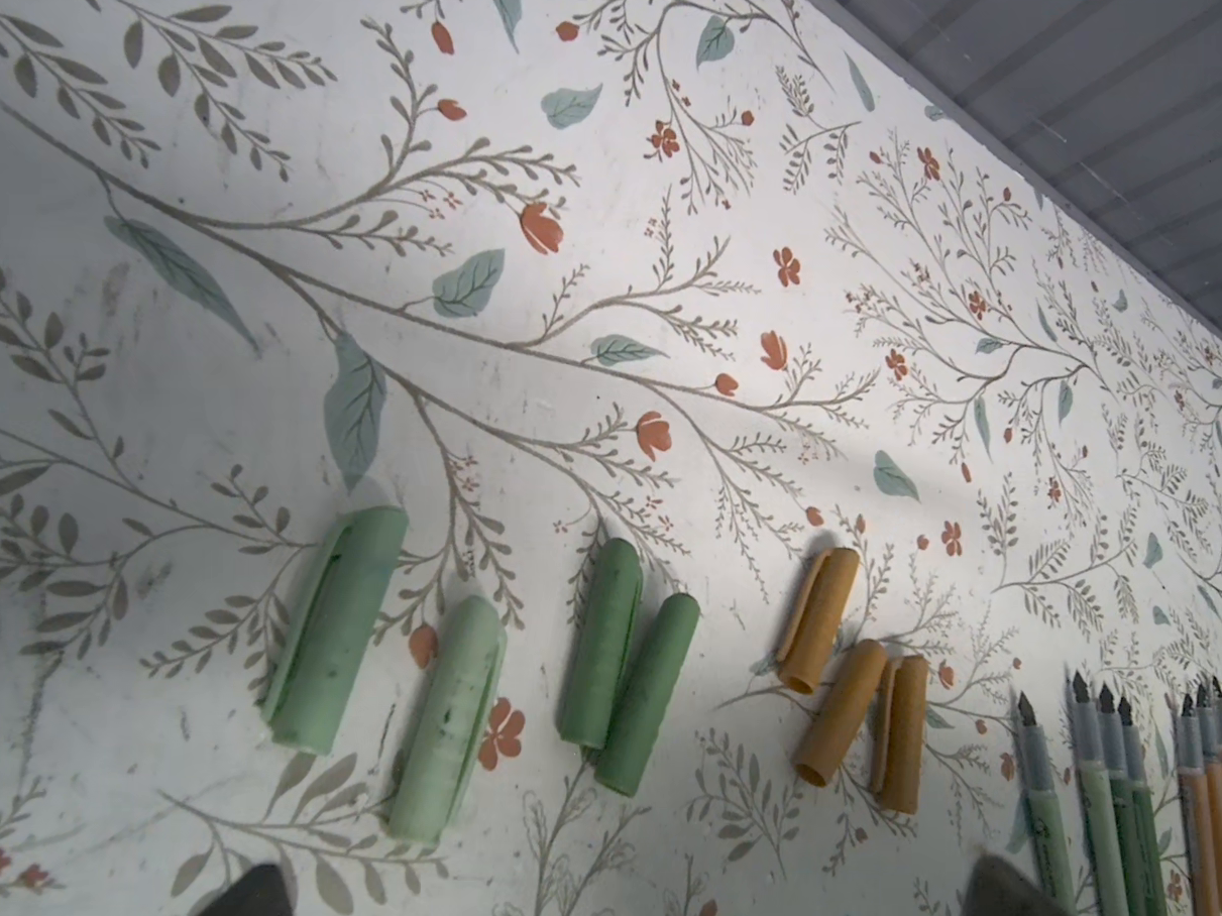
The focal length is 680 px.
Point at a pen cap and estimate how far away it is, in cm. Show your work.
Location: (336, 612)
Endpoints: (294, 610), (370, 637)
Apparent size = √((370 - 294)² + (637 - 610)²) = 81 px
True size ≈ 1.9 cm
Depth = focal length × true size / apparent size = 680 × 1.9 / 81 = 16.0 cm
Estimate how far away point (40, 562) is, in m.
0.142
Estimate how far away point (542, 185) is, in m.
0.227
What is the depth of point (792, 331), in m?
0.282
